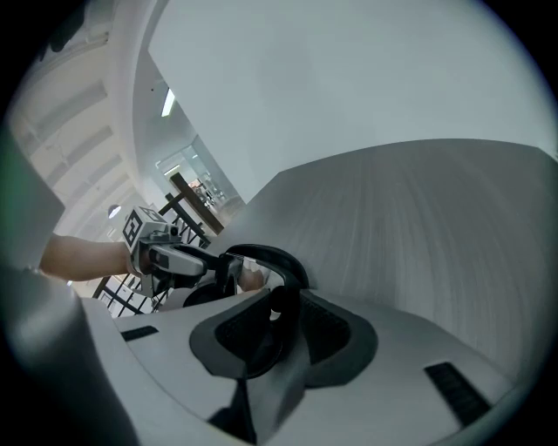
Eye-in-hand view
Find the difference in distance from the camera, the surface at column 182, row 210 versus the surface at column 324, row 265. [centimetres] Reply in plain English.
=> Just about 123cm.
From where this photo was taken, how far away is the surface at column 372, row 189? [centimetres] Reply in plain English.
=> Estimated at 20cm.
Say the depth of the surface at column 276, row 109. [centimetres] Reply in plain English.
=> About 37cm from the camera.
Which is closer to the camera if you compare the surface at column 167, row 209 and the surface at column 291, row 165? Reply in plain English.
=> The surface at column 291, row 165 is nearer the lens.
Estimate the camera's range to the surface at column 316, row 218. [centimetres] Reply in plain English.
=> It's 21cm away.
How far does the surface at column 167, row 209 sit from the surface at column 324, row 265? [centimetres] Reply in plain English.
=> That's roughly 171cm.
